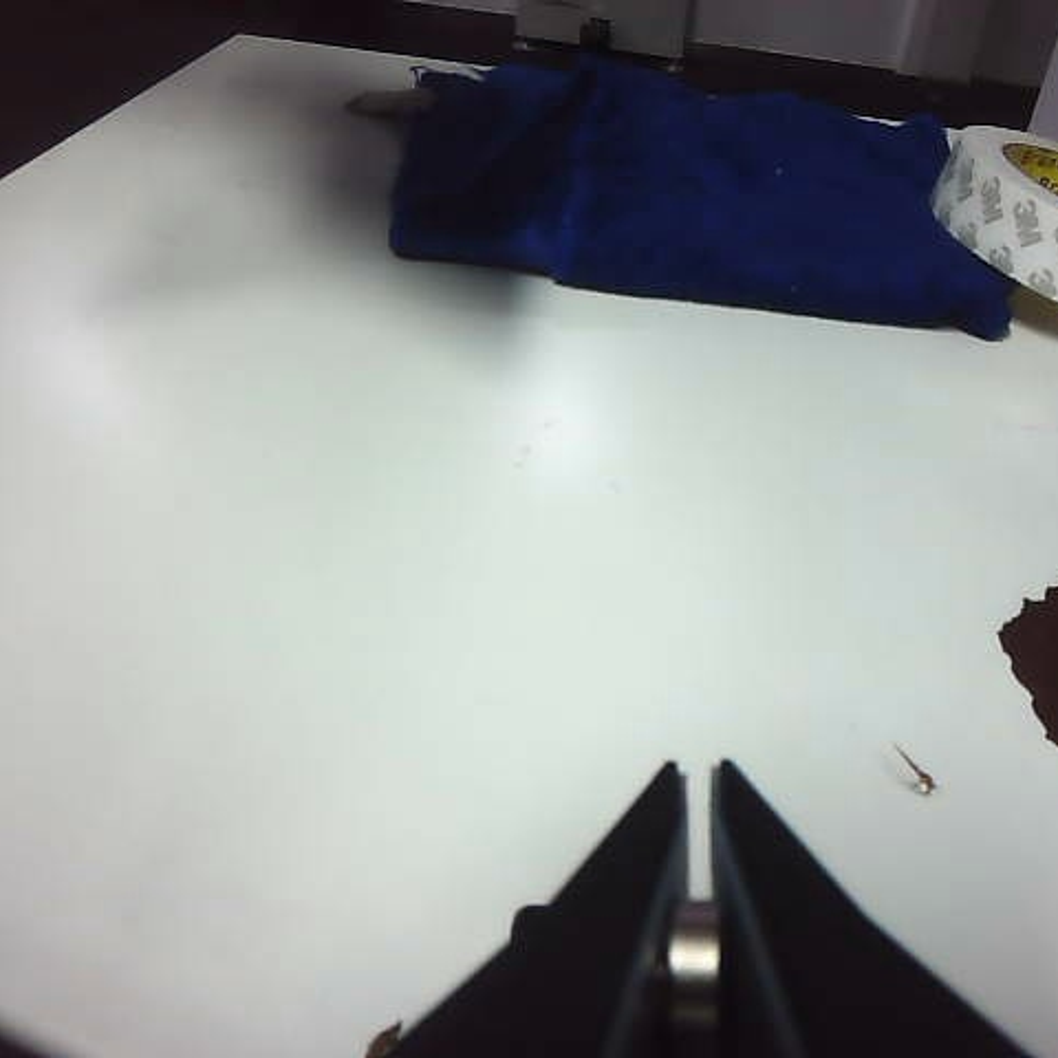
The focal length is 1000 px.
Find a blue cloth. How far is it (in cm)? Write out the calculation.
Pixel: (596, 175)
Endpoints: (407, 147), (937, 222)
Size in the image = √((937 - 407)² + (222 - 147)²) = 535 px
True size ≈ 19.6 cm
Depth = focal length · true size / size in the image = 1000 · 19.6 / 535 = 36.6 cm
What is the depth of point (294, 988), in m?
0.14
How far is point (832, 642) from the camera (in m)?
0.21
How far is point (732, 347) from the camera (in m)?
0.30
